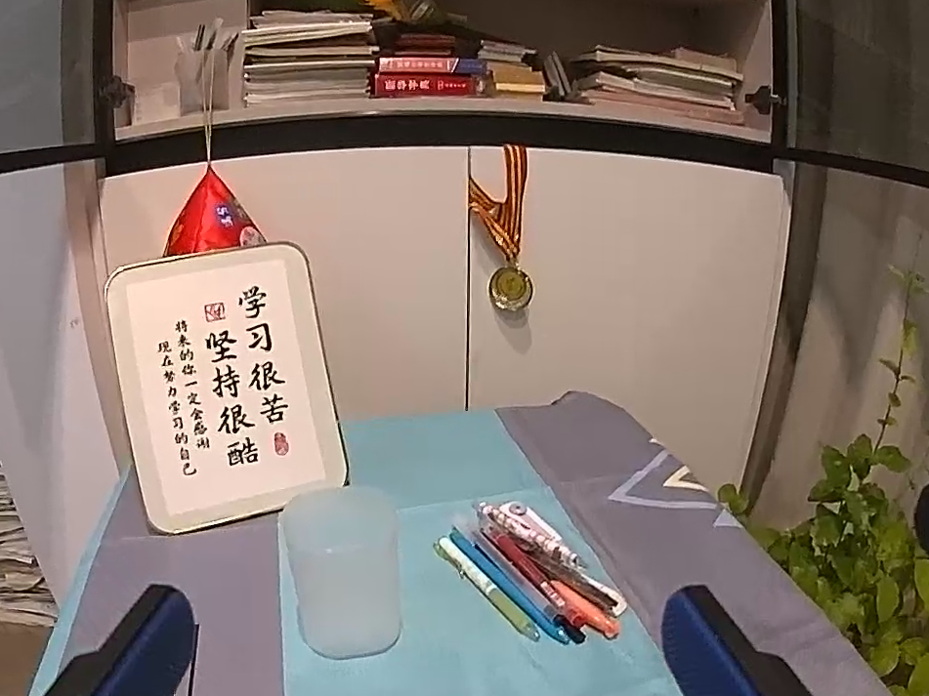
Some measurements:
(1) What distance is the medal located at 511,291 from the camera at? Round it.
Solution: roughly 0.81 m
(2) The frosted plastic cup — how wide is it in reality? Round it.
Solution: roughly 0.06 m
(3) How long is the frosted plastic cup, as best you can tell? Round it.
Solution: roughly 0.11 m
